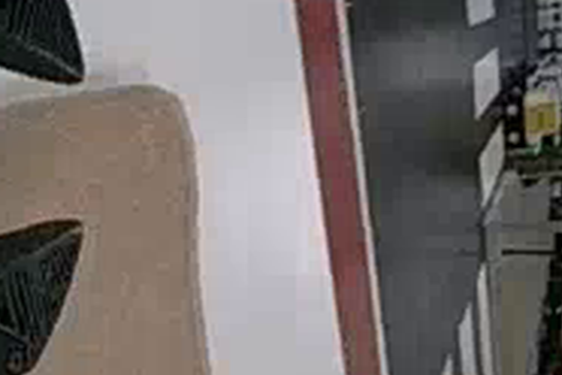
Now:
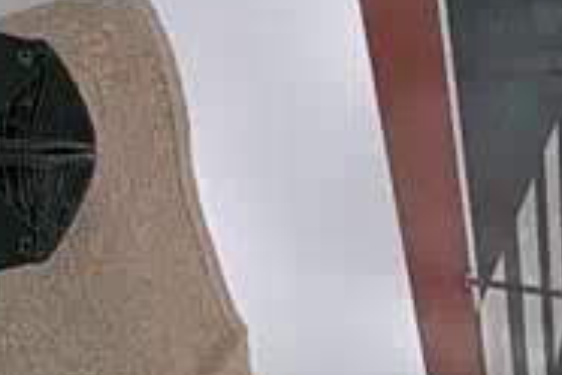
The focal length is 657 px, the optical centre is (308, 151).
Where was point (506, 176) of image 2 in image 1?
[423, 355]
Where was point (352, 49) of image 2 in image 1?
[312, 216]
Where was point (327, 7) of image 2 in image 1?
[296, 180]
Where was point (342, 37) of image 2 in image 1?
[306, 205]
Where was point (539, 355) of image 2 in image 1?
out of view
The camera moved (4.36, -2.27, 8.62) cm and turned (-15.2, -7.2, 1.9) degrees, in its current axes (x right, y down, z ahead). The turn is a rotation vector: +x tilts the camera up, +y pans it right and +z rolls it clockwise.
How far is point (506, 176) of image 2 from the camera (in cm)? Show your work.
Same point in image 1: (423, 355)
Lens distortion: small
With the camera's turn undone = (423, 355) rotated by (15.2, 7.2, -1.9) degrees = (508, 172)
Parallax in y = 172 − 176 = -4 px, too small to triangulate
Depth by eye ≈ 414.3 cm
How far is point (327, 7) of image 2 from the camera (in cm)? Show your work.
Same point in image 1: (296, 180)
Lens distortion: small
With the camera's turn undone = (296, 180) rotated by (15.2, 7.2, -1.9) degrees = (378, 2)
Parallax in x = 378 − 327 = 51 px
Pixels from centre = 378 − 308 = 70 px
Depth = (focal length × move right − pixels from centre × move ahead) / parallax = (657 × 4.36 − 70 × 8.62) / 51 = (2864.52 − 603.4) / 51 = 2261.12 / 51 = 44.3 cm
